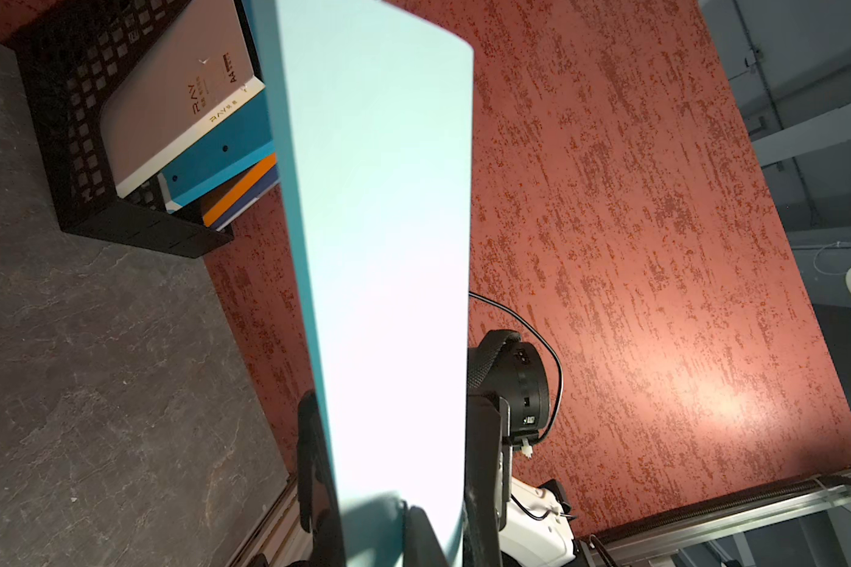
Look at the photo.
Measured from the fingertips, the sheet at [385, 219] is 6.8 cm away.
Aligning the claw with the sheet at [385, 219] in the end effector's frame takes 0.1 cm right and 6.7 cm up.
